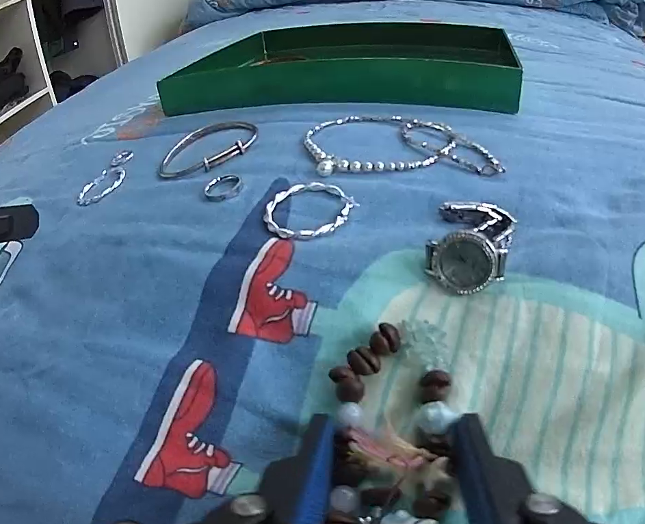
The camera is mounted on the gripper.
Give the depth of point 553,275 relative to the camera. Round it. The depth is 14 cm.
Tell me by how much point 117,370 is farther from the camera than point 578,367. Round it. The gap is 3 cm.
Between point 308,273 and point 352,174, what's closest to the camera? Pretty sure it's point 308,273.
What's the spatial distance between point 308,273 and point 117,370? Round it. Somewhere around 8 cm.
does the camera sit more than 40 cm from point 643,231 no
